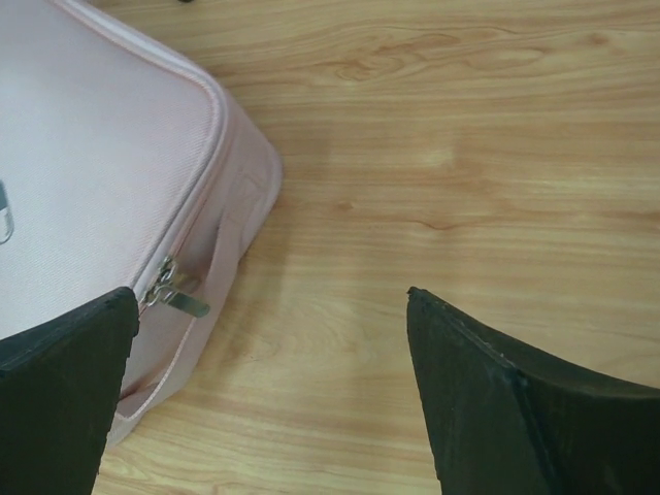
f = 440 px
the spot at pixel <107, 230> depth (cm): 21.1
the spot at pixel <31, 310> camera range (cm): 21.3
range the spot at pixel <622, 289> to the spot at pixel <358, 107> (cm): 18.9
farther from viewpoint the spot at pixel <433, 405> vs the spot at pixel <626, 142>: spot at pixel <626, 142>
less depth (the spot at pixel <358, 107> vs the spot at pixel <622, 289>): spot at pixel <622, 289>
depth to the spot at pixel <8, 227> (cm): 22.5
